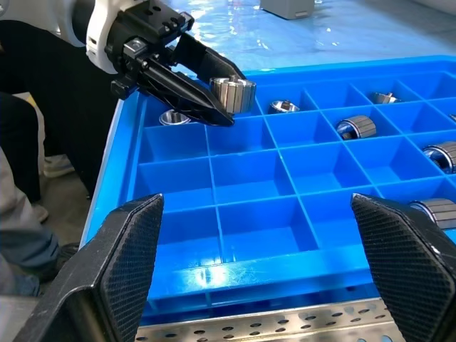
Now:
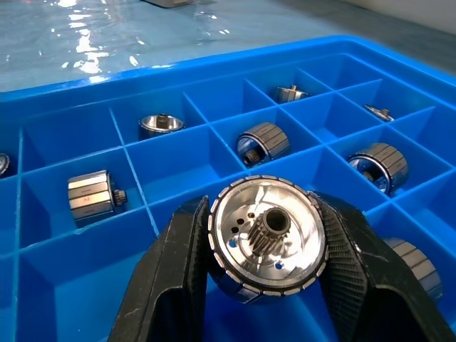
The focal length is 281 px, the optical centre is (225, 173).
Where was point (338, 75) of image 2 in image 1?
[434, 89]
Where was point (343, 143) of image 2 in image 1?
[420, 137]
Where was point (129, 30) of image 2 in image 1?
[257, 37]
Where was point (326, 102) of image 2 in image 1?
[415, 108]
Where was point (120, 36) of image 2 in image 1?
[250, 41]
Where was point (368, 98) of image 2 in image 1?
[453, 109]
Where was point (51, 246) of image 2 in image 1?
[226, 157]
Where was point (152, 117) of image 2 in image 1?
[279, 102]
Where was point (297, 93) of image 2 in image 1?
[391, 99]
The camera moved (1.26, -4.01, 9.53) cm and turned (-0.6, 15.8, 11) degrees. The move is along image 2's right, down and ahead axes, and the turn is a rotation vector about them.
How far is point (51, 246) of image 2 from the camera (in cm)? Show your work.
Same point in image 1: (226, 157)
Lens distortion: small
Corrected for the turn = (226, 157) rotated by (0.6, -15.8, -11) degrees = (143, 161)
Disparity in x = 143 - 51 = 92 px
Pixels from centre = 143 - 225 = -82 px
Depth = (focal length * move right - pixels from centre * move ahead) / disparity = (281 * 1.26 - (-82) * 9.53) / 92 = (354.06 - (-781.46)) / 92 = 1135.52 / 92 = 12.3 cm
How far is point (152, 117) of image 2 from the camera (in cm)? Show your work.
Same point in image 1: (279, 102)
Lens distortion: small
Corrected for the turn = (279, 102) rotated by (0.6, -15.8, -11) degrees = (187, 98)
Disparity in x = 187 - 152 = 35 px
Pixels from centre = 187 - 225 = -38 px
Depth = (focal length * move right - pixels from centre * move ahead) / disparity = (281 * 1.26 - (-38) * 9.53) / 35 = (354.06 - (-362.14)) / 35 = 716.2 / 35 = 20.5 cm
